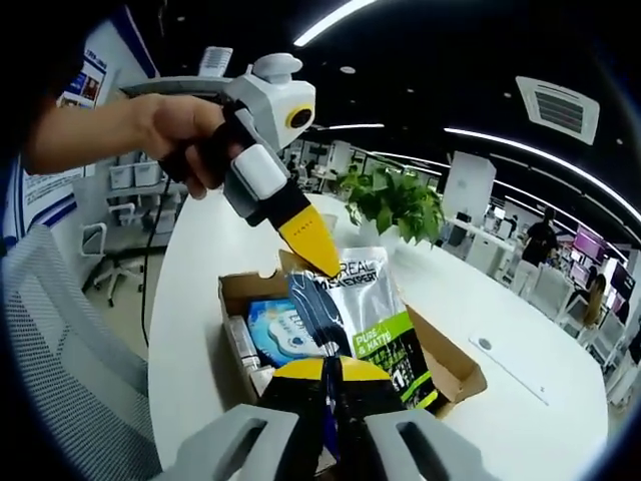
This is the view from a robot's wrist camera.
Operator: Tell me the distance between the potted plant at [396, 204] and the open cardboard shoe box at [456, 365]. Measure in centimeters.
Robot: 44.9
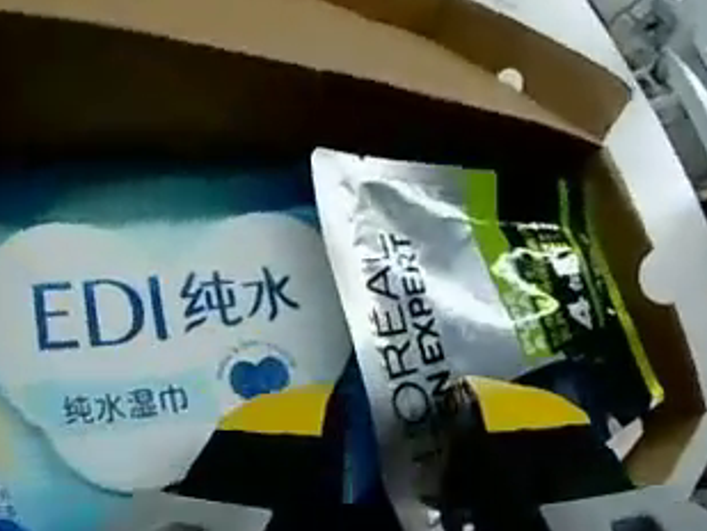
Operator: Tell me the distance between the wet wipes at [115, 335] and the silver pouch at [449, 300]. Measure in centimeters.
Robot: 9.5
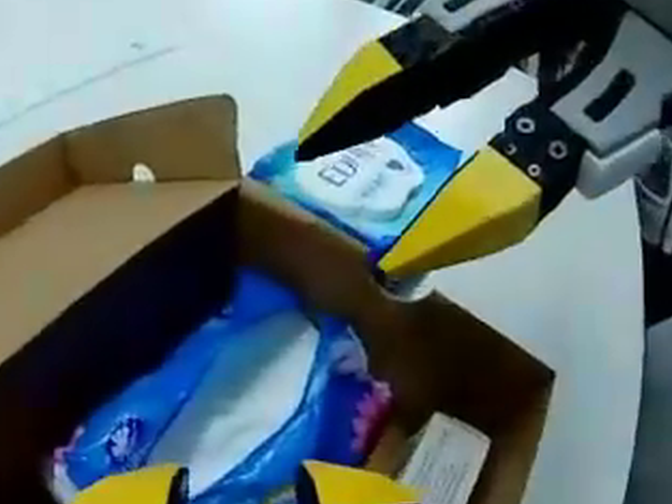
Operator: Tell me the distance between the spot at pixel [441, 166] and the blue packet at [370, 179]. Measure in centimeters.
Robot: 8.0
